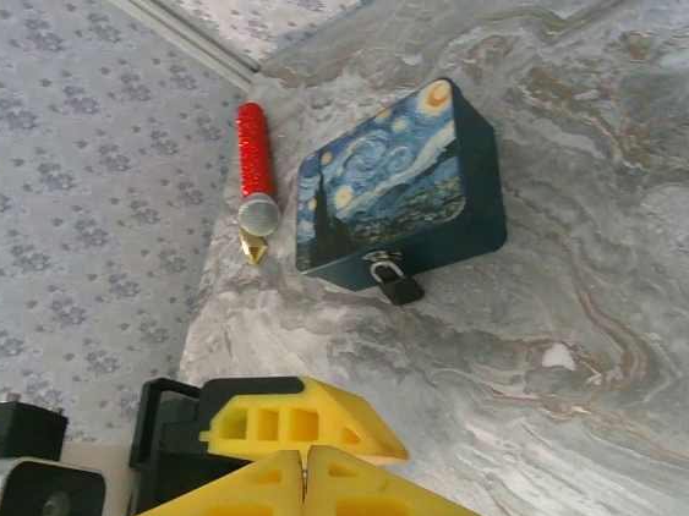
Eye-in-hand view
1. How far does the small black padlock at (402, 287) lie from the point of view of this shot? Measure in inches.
~16.5in
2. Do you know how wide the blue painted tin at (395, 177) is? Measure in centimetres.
~18.5cm
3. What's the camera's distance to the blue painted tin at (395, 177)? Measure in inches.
~15.1in
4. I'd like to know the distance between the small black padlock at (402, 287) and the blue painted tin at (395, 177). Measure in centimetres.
~9.5cm
